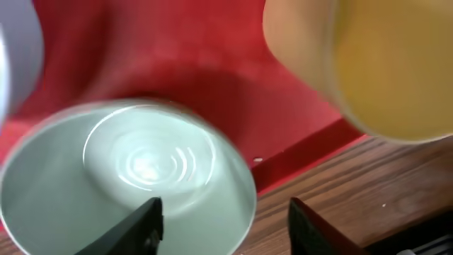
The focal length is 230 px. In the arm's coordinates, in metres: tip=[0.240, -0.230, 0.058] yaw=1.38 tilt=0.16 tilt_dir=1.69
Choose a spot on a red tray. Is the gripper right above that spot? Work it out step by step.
Red tray: at (178, 50)
Spot straight below the gripper: (212, 142)
Gap right in the picture ≈ -0.017 m
Gap up in the picture ≈ 0.057 m
Picture right, in the arm's axes = (cos(yaw), sin(yaw)) = (cos(1.38), sin(1.38)) = (0.190, 0.982)
Picture up, in the arm's axes = (-sin(yaw), cos(yaw)) = (-0.982, 0.190)
Move = gap right × picture right + gap up × picture up = -0.017 × (0.190, 0.982) + 0.057 × (-0.982, 0.190) = (-0.059, -0.006) m
Target = tip + move = (0.240, -0.230) + (-0.059, -0.006) = (0.181, -0.236) m
Distance to move = √((-0.059)² + (-0.006)²) = 0.059 m
Lined up (within 0.02 m)? 0.059 ≥ 0.02, so no
